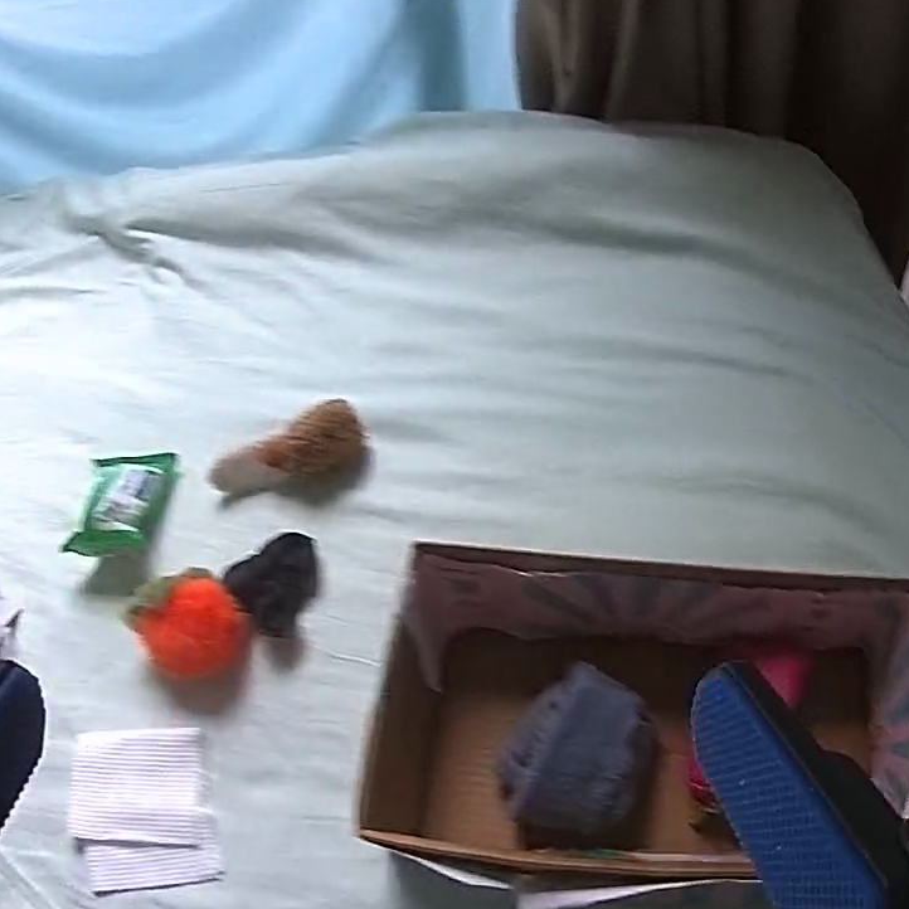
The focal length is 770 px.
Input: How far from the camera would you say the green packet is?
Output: 57.2 centimetres.
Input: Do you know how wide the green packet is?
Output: 5.8 centimetres.
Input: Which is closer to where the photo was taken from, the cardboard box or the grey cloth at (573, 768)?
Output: The grey cloth.
